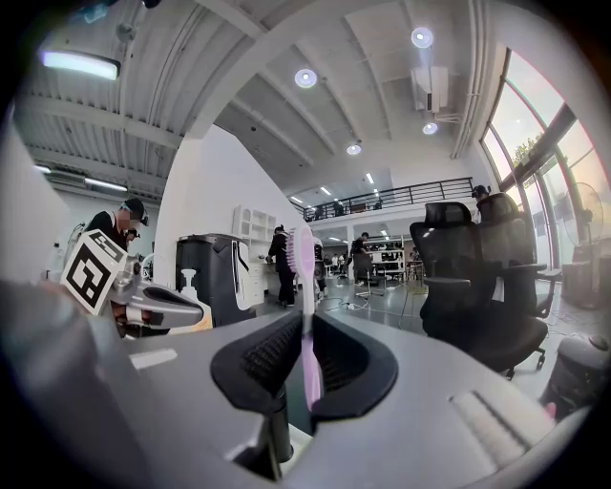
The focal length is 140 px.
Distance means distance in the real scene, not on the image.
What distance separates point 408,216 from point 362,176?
2.94 meters

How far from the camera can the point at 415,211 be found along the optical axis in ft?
13.96

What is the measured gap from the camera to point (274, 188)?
3.70 meters

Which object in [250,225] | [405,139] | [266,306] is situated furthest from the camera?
[405,139]

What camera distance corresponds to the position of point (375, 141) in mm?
5087

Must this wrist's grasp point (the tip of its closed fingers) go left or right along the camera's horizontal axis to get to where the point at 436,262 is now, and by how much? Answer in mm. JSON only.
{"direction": "right", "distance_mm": 730}

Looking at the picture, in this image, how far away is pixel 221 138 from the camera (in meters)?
2.40

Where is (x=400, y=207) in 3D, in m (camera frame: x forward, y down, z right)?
(4.538, -1.175, 3.271)

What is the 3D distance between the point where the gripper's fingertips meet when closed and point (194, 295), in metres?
0.30

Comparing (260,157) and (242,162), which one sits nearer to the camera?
(242,162)

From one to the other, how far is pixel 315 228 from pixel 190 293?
6450mm

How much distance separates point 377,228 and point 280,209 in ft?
14.16

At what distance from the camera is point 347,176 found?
6093mm

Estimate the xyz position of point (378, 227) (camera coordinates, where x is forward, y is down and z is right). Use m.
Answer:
(5.760, -0.555, 2.990)

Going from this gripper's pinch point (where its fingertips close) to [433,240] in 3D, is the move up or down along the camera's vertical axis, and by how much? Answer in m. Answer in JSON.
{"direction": "up", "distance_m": 0.057}

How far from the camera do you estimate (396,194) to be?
195.32 inches

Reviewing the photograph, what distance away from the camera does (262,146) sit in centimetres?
528.5

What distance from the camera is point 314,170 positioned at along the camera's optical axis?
21.868 feet

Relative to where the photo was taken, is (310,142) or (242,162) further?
(310,142)

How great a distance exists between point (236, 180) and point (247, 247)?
1943 millimetres

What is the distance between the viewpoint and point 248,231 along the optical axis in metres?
2.71

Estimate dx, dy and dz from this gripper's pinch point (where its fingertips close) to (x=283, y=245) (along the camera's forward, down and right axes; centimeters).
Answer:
(223.3, 3.1, -40.7)

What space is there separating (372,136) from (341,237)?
468.0cm

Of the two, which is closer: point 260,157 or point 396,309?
point 396,309

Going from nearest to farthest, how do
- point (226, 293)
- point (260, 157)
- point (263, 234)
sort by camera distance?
1. point (226, 293)
2. point (263, 234)
3. point (260, 157)

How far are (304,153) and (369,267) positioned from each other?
5605 millimetres

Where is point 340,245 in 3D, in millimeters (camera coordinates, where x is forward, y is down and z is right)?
(6989, 253, 1583)
